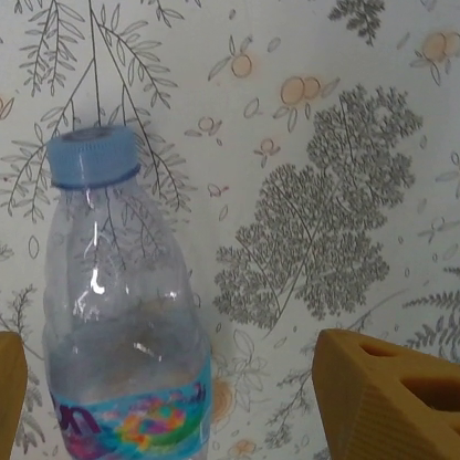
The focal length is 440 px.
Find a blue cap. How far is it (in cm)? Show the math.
Pixel: (89, 158)
Edge pixels: (50, 165), (136, 150)
Apparent size = sqrt((136 - 50)**2 + (165 - 150)**2) = 87 px
Physical size ~ 3.0 cm
Depth = focal length * physical size / apparent size = 440 * 3.0 / 87 = 15.2 cm
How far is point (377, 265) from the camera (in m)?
0.22
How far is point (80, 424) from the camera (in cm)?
17.3
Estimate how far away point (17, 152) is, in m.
0.17
